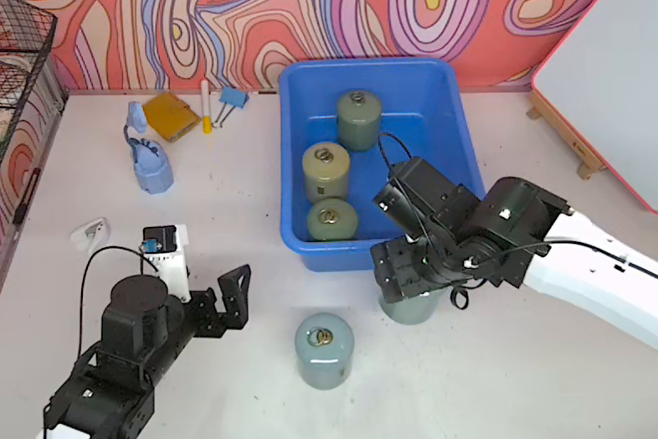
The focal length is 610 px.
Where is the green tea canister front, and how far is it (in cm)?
(327, 217), 92.5 cm
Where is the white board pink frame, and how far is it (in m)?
(655, 107), 0.988 m
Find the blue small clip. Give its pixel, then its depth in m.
(232, 98), 1.218 m
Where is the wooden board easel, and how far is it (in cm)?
(587, 158), 106.7 cm
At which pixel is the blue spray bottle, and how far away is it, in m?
(151, 167), 1.023 m
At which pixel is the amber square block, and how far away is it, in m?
(172, 116), 1.168 m
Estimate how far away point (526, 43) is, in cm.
117.4
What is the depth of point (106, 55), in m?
1.201
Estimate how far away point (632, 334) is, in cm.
48.0
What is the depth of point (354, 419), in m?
0.838
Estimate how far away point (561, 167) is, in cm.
111.4
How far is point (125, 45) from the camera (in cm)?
118.2
